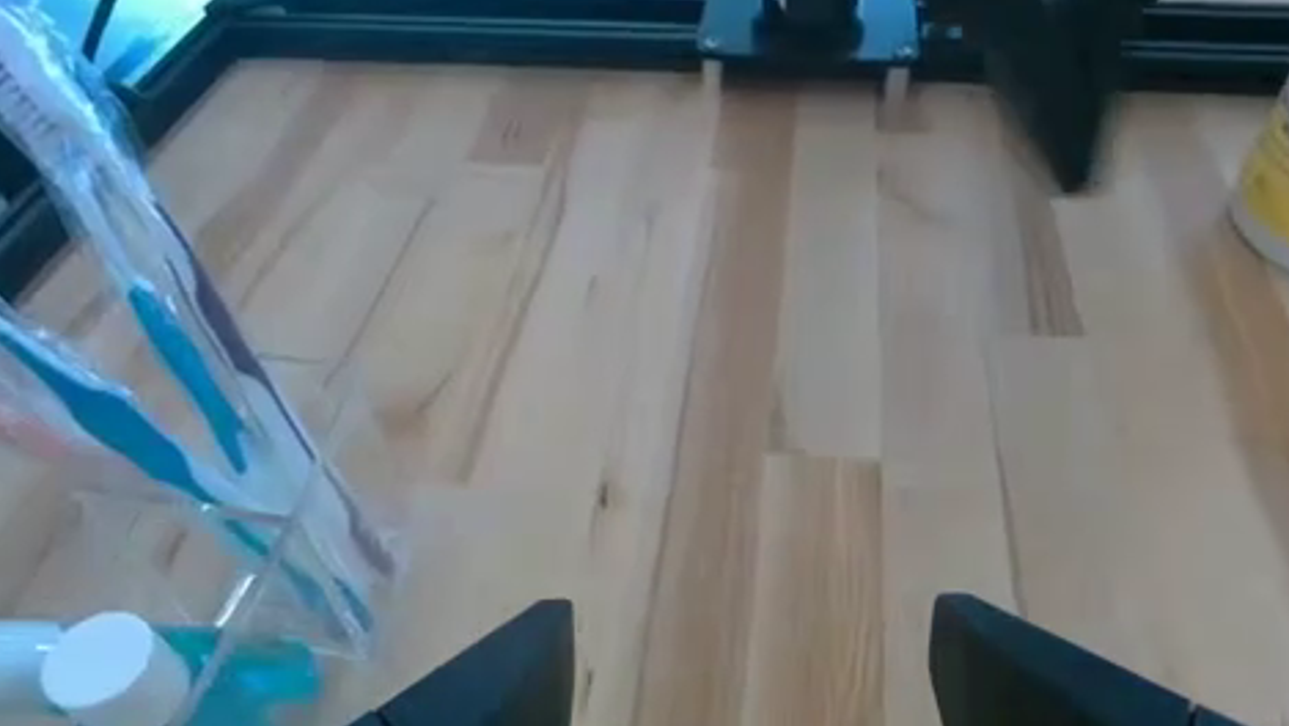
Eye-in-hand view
narrower than 1.7 centimetres, the white cap at pixel <116, 680>?

no

